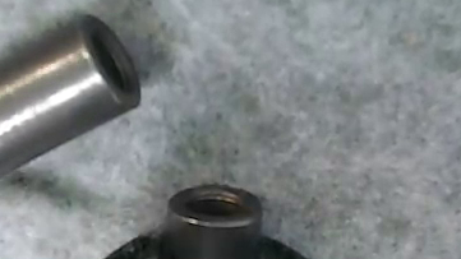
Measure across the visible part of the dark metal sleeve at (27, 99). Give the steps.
Actual span ~ 1.6 cm
Opposite edges: (7, 60), (52, 147)
Span in pixels = sqrt((52 - 7)**2 + (147 - 60)**2) = 98 px
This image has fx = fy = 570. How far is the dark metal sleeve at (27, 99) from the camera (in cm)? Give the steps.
Distance = focal length * actual span / span in pixels = 570 * 1.6 / 98 = 9.3 cm
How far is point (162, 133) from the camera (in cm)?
11.3
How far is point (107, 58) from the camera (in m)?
0.099
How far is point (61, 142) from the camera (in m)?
0.101
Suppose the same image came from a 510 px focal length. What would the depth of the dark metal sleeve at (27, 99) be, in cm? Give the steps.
Distance = focal length * actual span / span in pixels = 510 * 1.6 / 98 = 8.3 cm
